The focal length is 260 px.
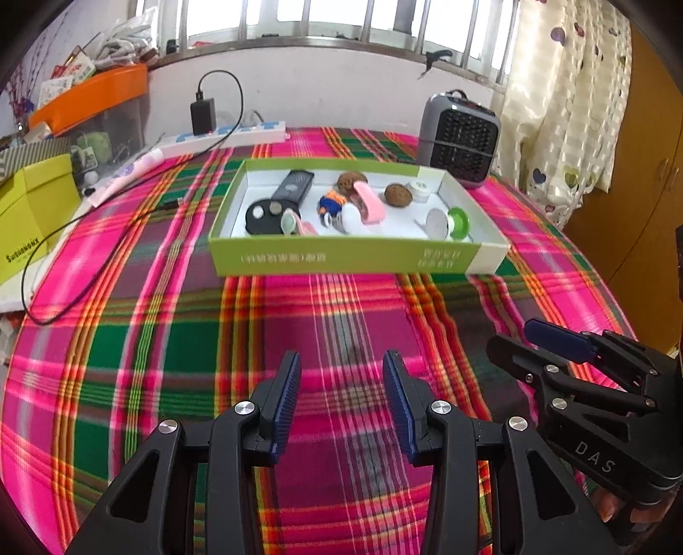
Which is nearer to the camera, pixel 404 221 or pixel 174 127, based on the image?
pixel 404 221

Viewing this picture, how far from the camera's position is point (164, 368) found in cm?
12.9

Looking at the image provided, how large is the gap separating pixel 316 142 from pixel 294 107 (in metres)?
0.19

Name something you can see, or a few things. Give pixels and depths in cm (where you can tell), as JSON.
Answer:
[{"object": "black remote", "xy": [295, 186], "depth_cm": 23.3}, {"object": "black round case", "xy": [263, 216], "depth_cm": 19.9}, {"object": "power strip", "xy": [233, 140], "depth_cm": 36.5}, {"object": "orange-lidded bin", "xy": [94, 98]}, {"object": "grey fan heater", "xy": [461, 137], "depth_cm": 27.6}, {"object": "white cap", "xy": [421, 190], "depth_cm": 26.8}]

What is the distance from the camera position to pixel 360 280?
7.56 inches

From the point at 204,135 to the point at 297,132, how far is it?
0.18 metres

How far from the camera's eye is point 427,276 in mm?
203

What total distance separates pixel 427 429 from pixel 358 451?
0.06m

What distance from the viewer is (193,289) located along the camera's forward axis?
17.0cm

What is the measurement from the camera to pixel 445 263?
0.20m

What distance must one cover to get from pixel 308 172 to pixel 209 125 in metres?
0.27

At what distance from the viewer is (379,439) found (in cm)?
12.0

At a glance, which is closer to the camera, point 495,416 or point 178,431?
point 178,431

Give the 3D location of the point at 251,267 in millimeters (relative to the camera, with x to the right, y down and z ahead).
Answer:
(-63, -16, 176)

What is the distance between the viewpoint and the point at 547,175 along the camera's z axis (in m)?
0.54

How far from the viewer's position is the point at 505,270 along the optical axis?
0.730ft

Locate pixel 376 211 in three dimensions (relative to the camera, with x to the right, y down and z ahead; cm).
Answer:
(3.1, -7.0, 22.6)

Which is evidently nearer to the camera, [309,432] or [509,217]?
[309,432]
